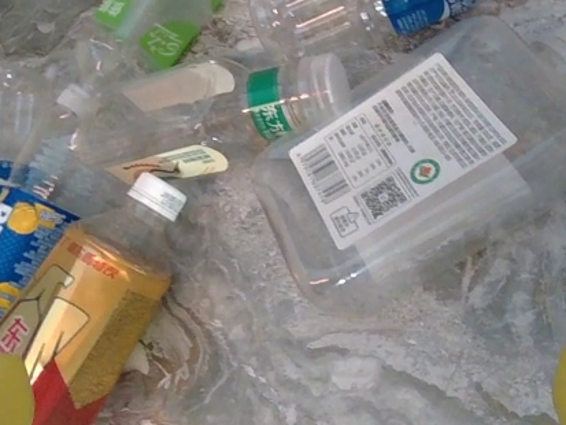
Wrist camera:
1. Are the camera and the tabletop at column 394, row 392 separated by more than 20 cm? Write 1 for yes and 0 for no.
1
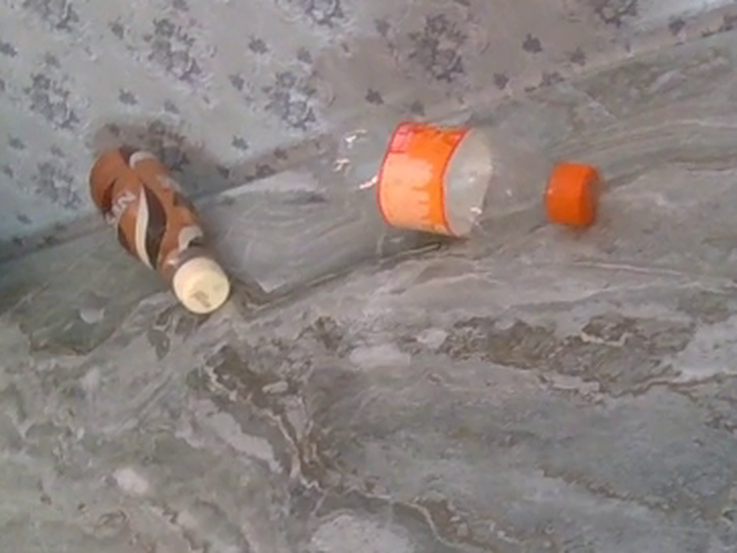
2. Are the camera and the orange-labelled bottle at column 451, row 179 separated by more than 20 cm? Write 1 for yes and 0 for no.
1
